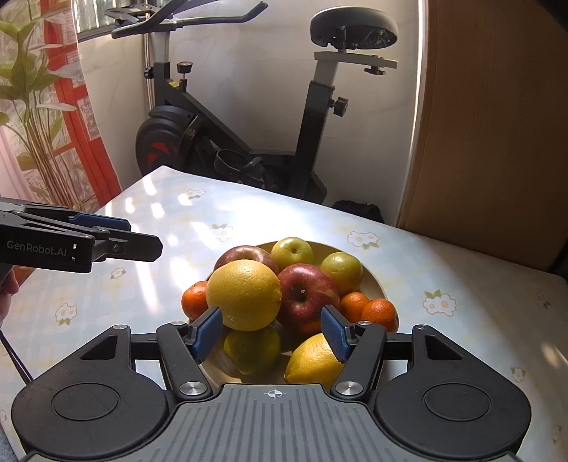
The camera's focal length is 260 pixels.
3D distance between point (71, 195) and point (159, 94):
48 centimeters.
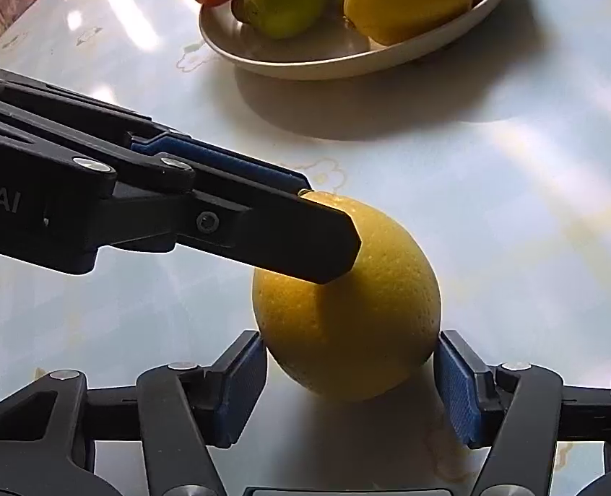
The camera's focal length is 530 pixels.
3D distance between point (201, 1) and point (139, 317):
19 centimeters.
